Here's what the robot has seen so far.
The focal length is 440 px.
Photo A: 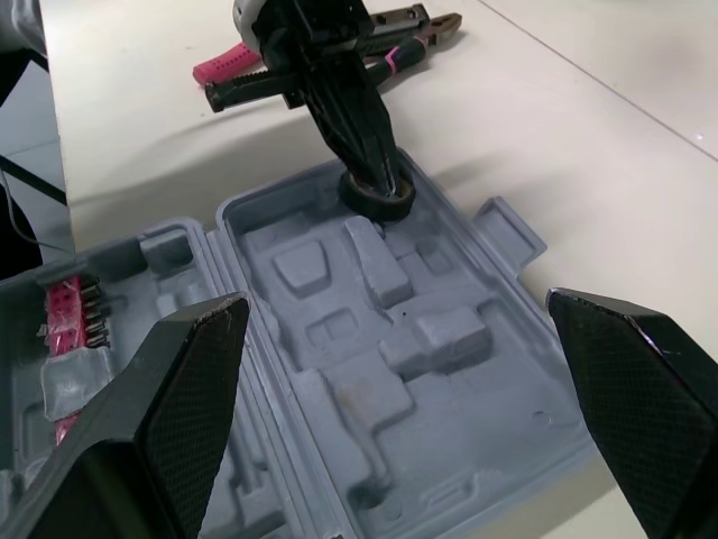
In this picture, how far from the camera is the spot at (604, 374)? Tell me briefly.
The spot at (604, 374) sits 8.1cm from the camera.
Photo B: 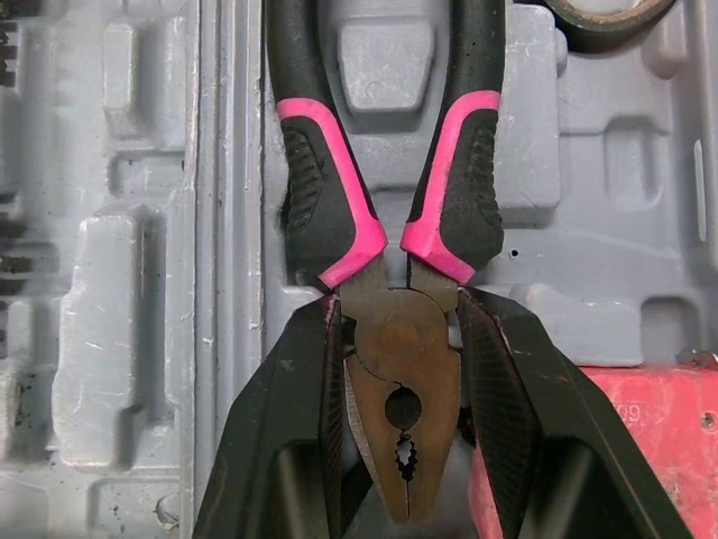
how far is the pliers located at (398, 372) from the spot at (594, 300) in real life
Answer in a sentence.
Going straight from the spot at (594, 300) to the pliers located at (398, 372) covers 5.3cm.
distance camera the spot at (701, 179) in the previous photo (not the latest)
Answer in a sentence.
Along the camera's viewing axis, the spot at (701, 179) in the previous photo (not the latest) is 27.3cm out.
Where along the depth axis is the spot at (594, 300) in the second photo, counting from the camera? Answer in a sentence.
The distance between the lens and the spot at (594, 300) in the second photo is 10.8cm.
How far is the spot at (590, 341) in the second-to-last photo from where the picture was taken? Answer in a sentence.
Seen from the camera, the spot at (590, 341) in the second-to-last photo lies at a depth of 8.6cm.
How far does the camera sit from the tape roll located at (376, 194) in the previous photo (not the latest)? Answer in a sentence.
The tape roll located at (376, 194) in the previous photo (not the latest) appears at a camera distance of 24.0cm.
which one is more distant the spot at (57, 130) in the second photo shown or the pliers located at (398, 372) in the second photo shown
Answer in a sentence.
Of the spot at (57, 130) in the second photo shown and the pliers located at (398, 372) in the second photo shown, the one with the larger depth is the spot at (57, 130) in the second photo shown.
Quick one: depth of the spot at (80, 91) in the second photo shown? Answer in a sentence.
The spot at (80, 91) in the second photo shown has a depth from the camera of 12.1cm.
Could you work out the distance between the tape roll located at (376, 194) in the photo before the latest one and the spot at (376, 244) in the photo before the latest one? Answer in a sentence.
The actual distance between the tape roll located at (376, 194) in the photo before the latest one and the spot at (376, 244) in the photo before the latest one is close to 2.7cm.
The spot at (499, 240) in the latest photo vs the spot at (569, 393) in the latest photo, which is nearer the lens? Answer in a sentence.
Looking at the spot at (499, 240) in the latest photo and the spot at (569, 393) in the latest photo, the camera sits closer to the spot at (569, 393) in the latest photo.
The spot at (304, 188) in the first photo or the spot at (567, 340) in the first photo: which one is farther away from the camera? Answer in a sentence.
As for the spot at (304, 188) in the first photo and the spot at (567, 340) in the first photo, the farther away is the spot at (304, 188) in the first photo.
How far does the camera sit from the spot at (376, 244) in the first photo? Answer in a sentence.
The range from the camera to the spot at (376, 244) in the first photo is 23.8cm.
